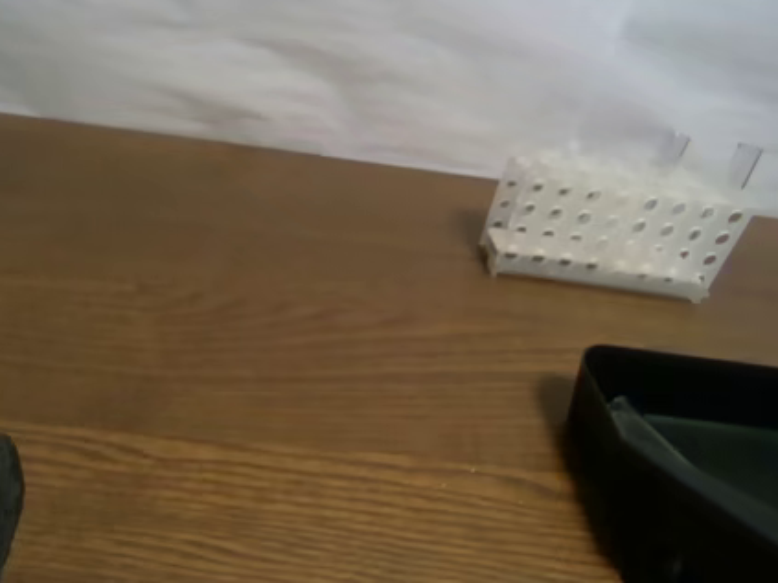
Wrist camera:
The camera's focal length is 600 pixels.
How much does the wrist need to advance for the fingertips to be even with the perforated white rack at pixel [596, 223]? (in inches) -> 14.5
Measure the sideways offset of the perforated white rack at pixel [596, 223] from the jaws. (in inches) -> right by 8.0
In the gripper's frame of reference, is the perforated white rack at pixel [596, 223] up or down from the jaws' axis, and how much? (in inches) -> down by 4.4
